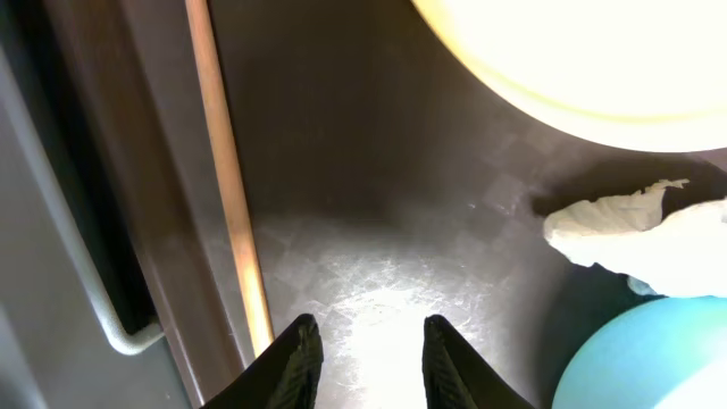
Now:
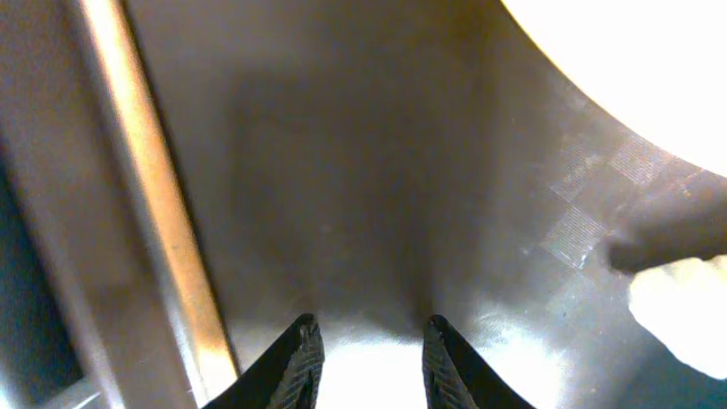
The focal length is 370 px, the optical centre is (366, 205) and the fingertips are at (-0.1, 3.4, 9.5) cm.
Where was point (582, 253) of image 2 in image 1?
[512, 204]
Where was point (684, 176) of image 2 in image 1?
[574, 146]
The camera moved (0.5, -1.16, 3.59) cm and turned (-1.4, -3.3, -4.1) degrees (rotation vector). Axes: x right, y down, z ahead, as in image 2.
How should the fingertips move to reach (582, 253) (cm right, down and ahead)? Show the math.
Same point in image 1: (512, 204)
Lens distortion: small
Corrected for the turn = (512, 204) rotated by (1.4, 3.3, 4.1) degrees = (537, 206)
Parallax in y = 206 - 253 = -47 px
Pixels from centre = 206 - 205 = 1 px
Depth = (focal length * move down - pixels from centre * move ahead) / parallax = (370 * (-1.16) - 1 * 3.59) / (-47) = (-429.2 - 3.59) / (-47) = -432.79 / (-47) = 9.2 cm
Right of the camera = (x - centre x) * depth / focal length = (582 - 366) * 9.2 / 370 = 5.4 cm
Down from the camera = (y - centre y) * depth / focal length = (253 - 205) * 9.2 / 370 = 1.2 cm
From the fingertips = (right, down, depth) - fingertips = (5.4, 1.2, 9.2) - (-0.1, 3.4, 9.5) = (5.5, -2.2, -0.3) cm
Between the fingers? no
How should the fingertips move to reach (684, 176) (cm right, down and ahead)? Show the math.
Same point in image 1: (574, 146)
Lens distortion: small
Corrected for the turn = (574, 146) rotated by (1.4, 3.3, 4.1) degrees = (608, 151)
Parallax in x = 608 - 684 = -76 px
Pixels from centre = 608 - 366 = 242 px
Depth = (focal length * move right - pixels from centre * move ahead) / parallax = (370 * 0.5 - 242 * 3.59) / (-76) = (185 - 868.78) / (-76) = -683.78 / (-76) = 9.0 cm
Right of the camera = (x - centre x) * depth / focal length = (684 - 366) * 9.0 / 370 = 7.7 cm
Down from the camera = (y - centre y) * depth / focal length = (176 - 205) * 9.0 / 370 = -0.7 cm
From the fingertips = (right, down, depth) - fingertips = (7.7, -0.7, 9.0) - (-0.1, 3.4, 9.5) = (7.8, -4.1, -0.5) cm
Between the fingers? no
